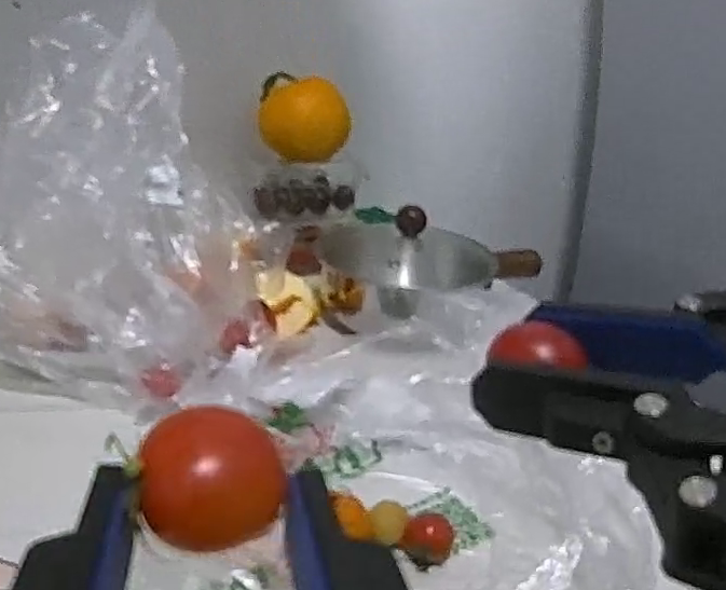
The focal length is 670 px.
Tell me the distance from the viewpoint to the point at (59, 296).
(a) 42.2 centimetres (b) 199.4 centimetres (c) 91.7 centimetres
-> (a) 42.2 centimetres
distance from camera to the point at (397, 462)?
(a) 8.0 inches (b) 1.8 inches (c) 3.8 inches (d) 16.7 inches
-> (d) 16.7 inches
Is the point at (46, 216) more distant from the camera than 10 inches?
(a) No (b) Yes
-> (b) Yes
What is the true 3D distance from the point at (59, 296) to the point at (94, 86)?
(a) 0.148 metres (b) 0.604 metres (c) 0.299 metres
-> (a) 0.148 metres
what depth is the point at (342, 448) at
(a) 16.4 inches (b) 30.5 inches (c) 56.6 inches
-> (a) 16.4 inches
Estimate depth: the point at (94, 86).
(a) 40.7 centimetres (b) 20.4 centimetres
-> (a) 40.7 centimetres
